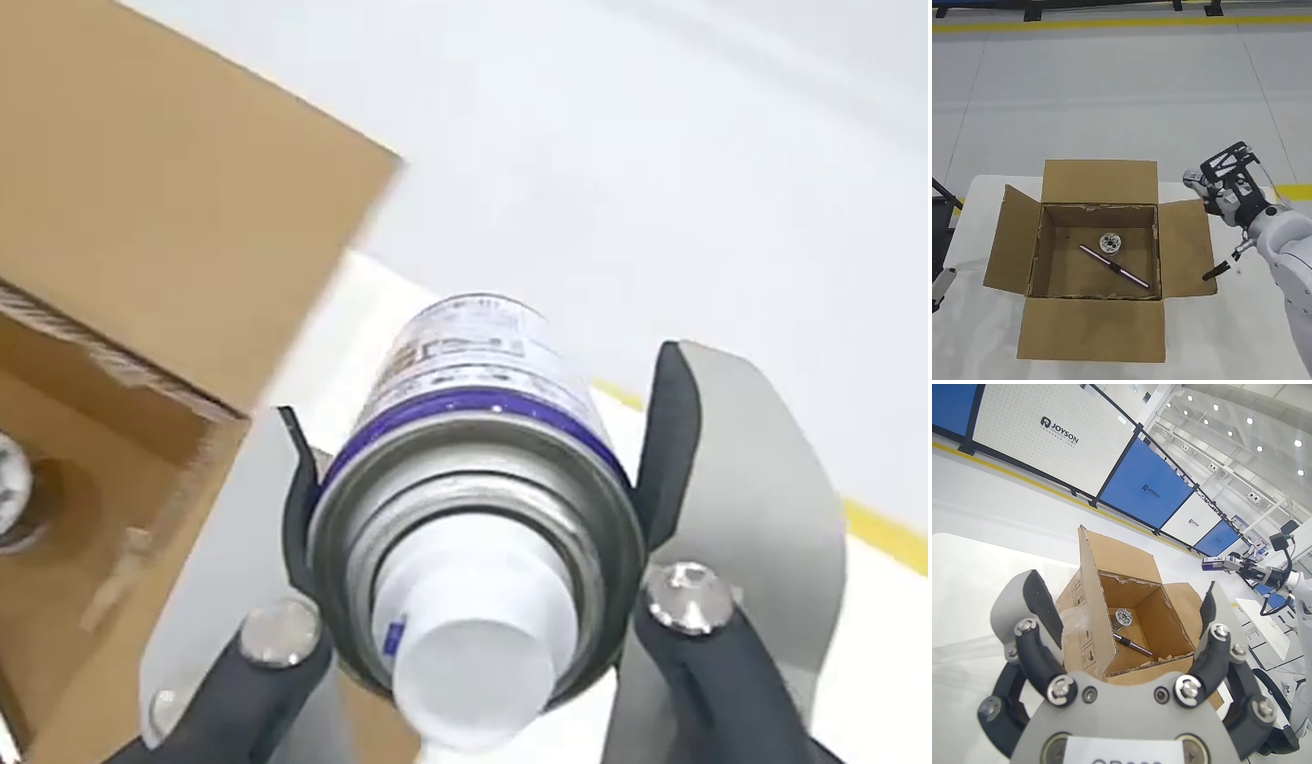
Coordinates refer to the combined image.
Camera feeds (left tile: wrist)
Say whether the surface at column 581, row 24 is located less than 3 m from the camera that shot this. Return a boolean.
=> True
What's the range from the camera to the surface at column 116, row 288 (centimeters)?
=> It's roughly 32.7 cm from the lens.
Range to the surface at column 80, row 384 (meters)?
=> I'd estimate 0.388 m.
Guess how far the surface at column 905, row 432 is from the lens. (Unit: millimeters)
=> About 1136 mm.
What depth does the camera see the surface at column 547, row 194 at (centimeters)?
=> The depth is 121.7 cm.
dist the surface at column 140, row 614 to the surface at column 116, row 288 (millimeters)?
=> Estimated: 118 mm.
